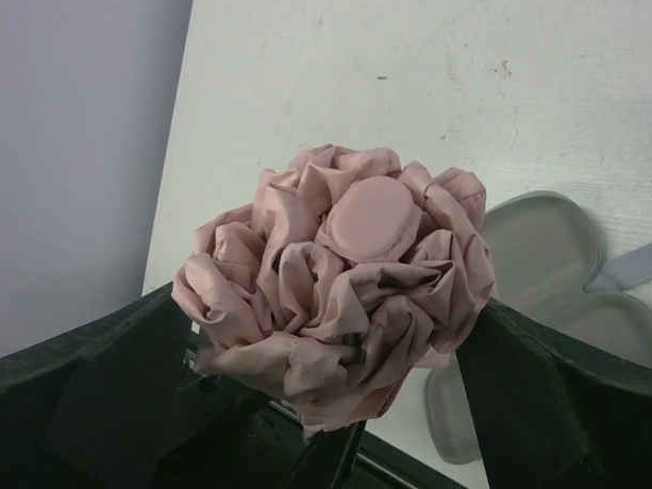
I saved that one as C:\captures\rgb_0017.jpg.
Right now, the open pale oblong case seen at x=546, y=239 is eleven inches from the gripper tips.
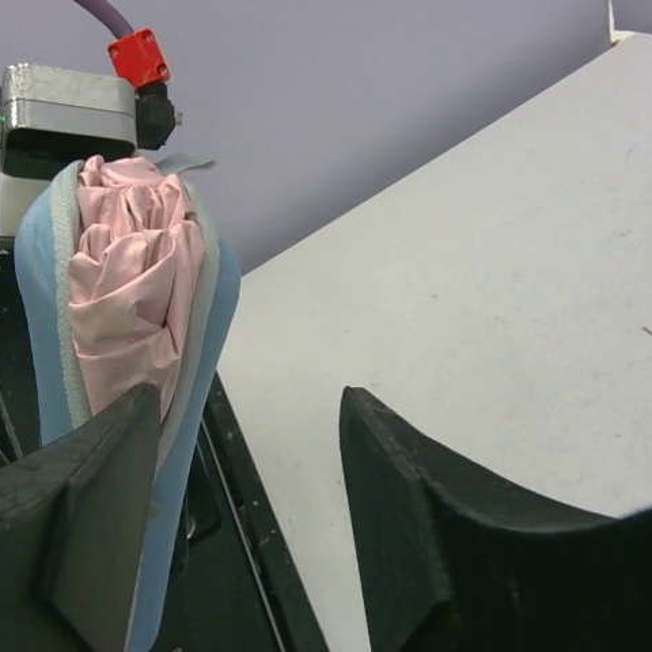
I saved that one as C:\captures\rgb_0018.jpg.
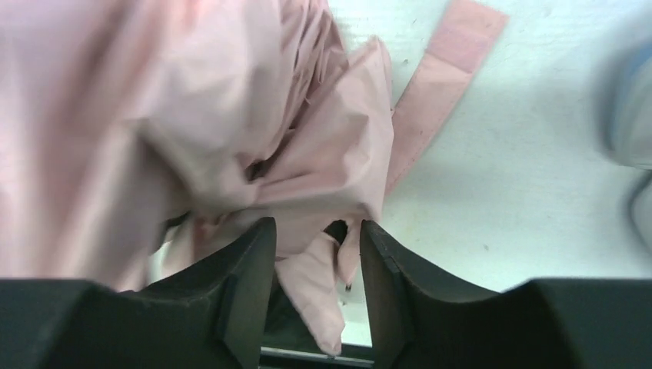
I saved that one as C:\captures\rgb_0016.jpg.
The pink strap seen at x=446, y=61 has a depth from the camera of seven inches.
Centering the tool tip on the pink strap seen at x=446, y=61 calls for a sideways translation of three inches to the right.
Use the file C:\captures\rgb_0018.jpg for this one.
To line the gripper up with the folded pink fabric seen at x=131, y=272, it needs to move one inch to the left.
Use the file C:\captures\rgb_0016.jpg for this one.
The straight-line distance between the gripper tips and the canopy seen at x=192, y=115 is three inches.
